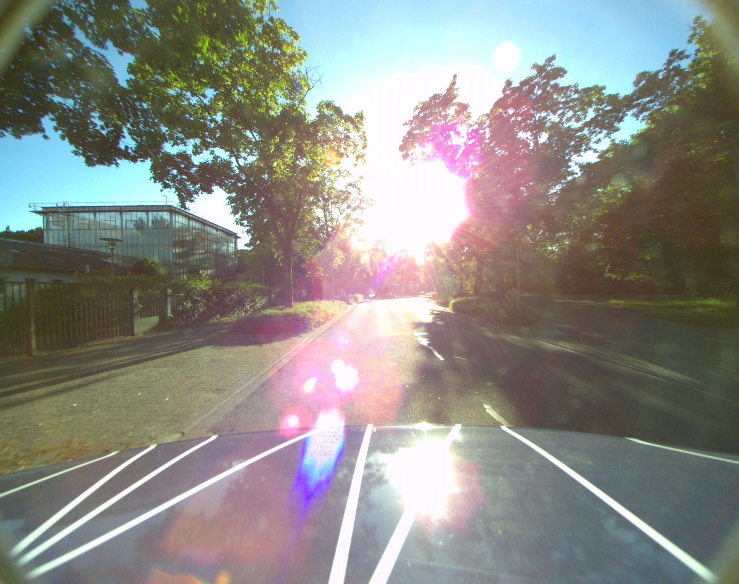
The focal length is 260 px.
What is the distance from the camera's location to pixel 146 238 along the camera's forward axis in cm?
3248

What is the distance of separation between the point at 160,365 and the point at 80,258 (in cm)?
3210

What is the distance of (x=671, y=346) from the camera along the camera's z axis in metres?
6.40

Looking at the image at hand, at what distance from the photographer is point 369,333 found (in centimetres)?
1005

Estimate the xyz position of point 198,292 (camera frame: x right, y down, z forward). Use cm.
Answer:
(-757, -11, 1139)

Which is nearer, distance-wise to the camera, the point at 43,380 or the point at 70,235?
the point at 43,380

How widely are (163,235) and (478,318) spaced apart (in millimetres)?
39272

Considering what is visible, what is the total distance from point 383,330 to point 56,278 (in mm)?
28022

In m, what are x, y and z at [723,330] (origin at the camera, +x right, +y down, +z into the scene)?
(10.54, 1.08, 7.76)

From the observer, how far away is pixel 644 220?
13.2 meters

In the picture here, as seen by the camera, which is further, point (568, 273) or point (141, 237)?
point (568, 273)

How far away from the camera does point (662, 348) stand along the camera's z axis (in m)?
6.28

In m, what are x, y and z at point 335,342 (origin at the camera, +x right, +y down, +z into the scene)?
(-1.15, 1.55, 8.39)

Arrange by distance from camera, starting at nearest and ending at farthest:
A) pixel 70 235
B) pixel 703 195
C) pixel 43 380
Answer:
1. pixel 43 380
2. pixel 703 195
3. pixel 70 235

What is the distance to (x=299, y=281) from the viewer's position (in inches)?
1169

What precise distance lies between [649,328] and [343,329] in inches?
433

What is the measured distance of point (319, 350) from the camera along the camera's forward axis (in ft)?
24.5

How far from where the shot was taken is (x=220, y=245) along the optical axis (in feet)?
132

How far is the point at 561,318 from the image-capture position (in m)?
12.1

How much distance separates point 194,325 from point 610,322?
17.0 m

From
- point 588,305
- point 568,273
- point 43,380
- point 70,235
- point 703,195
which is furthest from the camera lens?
point 568,273

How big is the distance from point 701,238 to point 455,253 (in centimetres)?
2361

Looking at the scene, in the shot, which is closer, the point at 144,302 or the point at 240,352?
the point at 240,352
